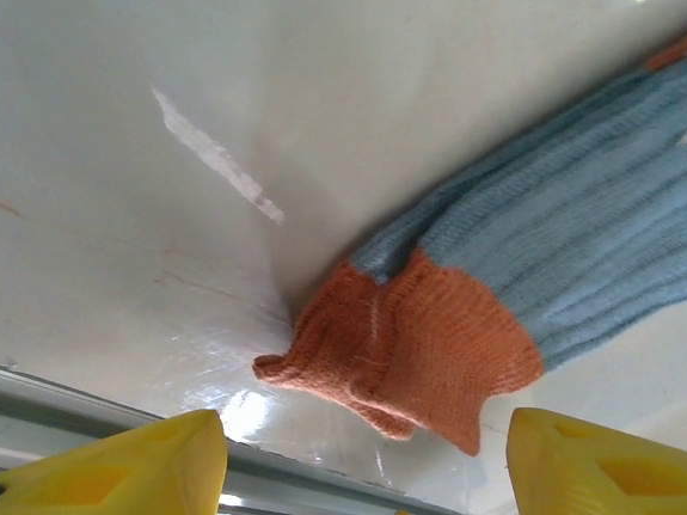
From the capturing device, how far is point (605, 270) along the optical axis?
0.11 metres

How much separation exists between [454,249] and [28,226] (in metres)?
0.08

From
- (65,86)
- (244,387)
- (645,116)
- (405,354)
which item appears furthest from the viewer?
(244,387)

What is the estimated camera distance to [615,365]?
0.18 meters

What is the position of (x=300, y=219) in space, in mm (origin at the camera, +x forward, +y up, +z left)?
(92, 7, 8)

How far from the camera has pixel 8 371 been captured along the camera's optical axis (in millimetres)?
107

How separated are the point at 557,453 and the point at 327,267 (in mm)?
57

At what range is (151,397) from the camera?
0.422ft

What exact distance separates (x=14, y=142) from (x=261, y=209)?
0.04 meters

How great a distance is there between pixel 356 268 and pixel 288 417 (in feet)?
0.25

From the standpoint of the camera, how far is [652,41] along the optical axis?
0.256 ft

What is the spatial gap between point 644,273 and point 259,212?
0.327ft

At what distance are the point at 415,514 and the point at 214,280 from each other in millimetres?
281

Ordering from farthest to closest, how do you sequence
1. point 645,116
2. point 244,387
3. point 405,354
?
point 244,387 → point 405,354 → point 645,116

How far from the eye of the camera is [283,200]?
0.09 m

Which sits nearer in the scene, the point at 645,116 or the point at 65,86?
the point at 65,86

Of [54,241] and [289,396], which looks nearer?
[54,241]

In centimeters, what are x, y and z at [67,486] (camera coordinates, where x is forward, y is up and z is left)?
(7.0, -3.4, 4.1)

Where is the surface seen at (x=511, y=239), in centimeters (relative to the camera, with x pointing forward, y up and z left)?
(10.0, 0.4, -3.6)

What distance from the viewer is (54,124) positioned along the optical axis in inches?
2.69

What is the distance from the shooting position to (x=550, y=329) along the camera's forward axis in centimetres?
12.4

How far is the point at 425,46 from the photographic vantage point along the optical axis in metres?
0.07

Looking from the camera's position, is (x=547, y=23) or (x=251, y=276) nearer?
(x=547, y=23)
